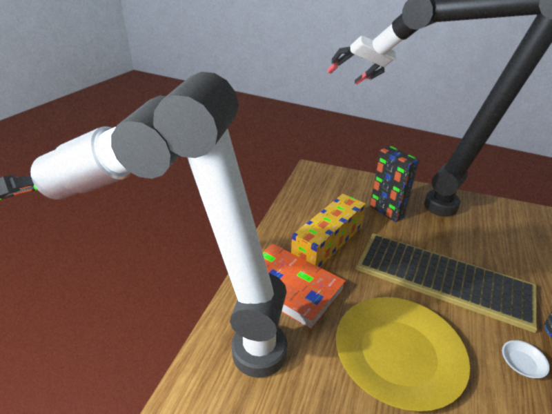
**Question:** Say the depth of the keyboard at x=452, y=281. A rough figure will do.
**Answer:** 860 millimetres

**Question:** distance camera the box at x=328, y=230
A rough figure will do.
**Answer:** 898 millimetres

**Question:** What's the z-distance of the plate at x=402, y=354 from the camera? A rough figure will do.
**Answer:** 729 millimetres

**Question:** Can you tell how far the book at x=303, y=286 is from the camera? A rough figure will do.
**Answer:** 828 millimetres

**Question:** Measure the straight-line distance from the keyboard at x=452, y=281 to the surface at x=440, y=323. A rough figure will do.
**Answer:** 125 millimetres

